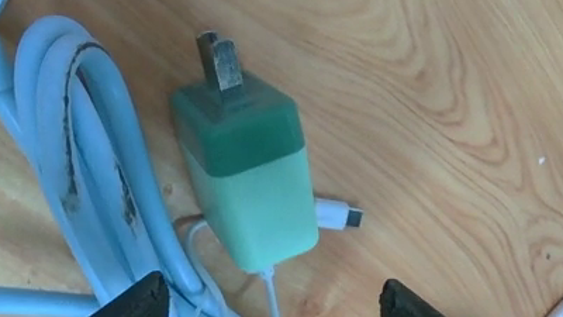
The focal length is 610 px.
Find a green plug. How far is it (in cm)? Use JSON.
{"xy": [239, 133], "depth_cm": 14.8}
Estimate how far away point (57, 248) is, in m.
0.184
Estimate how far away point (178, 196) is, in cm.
19.4
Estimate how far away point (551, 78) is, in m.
0.232
